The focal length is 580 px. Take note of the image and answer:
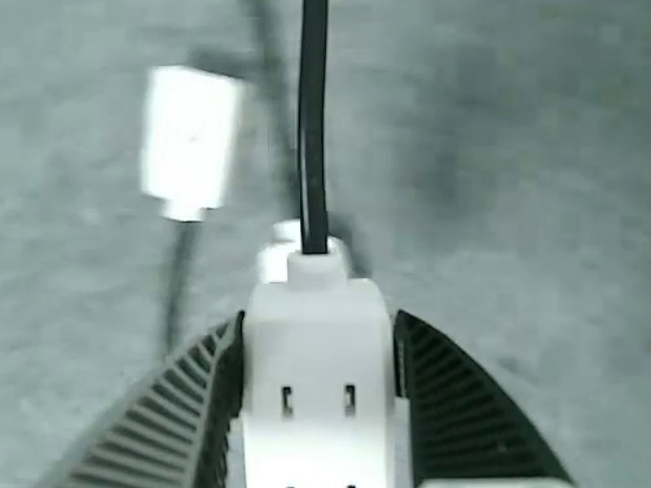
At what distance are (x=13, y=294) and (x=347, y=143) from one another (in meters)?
0.165

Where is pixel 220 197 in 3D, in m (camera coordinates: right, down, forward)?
(-0.040, -0.018, 0.223)

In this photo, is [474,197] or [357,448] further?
[474,197]

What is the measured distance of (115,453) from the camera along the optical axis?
8.6 centimetres

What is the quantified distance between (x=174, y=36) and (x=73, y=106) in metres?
0.053

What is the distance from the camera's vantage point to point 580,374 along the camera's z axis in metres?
0.220

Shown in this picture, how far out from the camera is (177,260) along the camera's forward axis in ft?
0.806

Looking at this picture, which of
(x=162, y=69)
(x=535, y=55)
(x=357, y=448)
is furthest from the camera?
(x=162, y=69)

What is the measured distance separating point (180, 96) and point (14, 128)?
0.293ft

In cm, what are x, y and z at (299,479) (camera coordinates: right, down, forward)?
(-0.5, 4.9, 12.2)

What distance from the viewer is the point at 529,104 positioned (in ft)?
0.694

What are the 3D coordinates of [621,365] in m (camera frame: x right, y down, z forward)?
(0.109, 0.045, 0.216)

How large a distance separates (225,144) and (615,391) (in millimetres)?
171

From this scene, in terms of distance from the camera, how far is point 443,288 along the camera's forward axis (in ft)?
0.740

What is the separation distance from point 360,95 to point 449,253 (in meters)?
0.070

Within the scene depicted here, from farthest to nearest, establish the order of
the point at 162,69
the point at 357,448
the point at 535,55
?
the point at 162,69
the point at 535,55
the point at 357,448

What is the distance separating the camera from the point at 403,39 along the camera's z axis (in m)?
0.217

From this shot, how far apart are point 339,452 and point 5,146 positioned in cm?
21.3

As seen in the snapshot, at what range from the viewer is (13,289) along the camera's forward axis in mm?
263

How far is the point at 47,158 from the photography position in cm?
25.2

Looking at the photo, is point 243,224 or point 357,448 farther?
point 243,224

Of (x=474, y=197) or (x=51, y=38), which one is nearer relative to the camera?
(x=474, y=197)

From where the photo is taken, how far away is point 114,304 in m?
0.254
